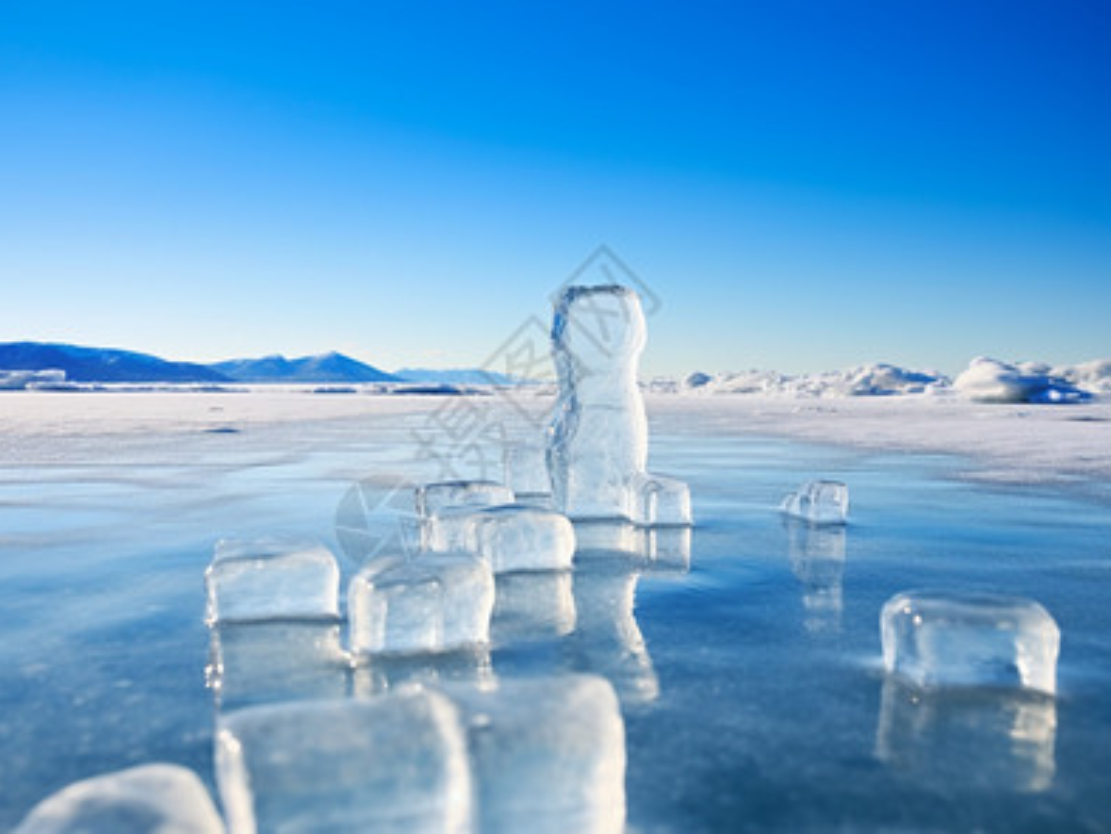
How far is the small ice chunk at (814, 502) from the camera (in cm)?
425.8
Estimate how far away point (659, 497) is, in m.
4.207
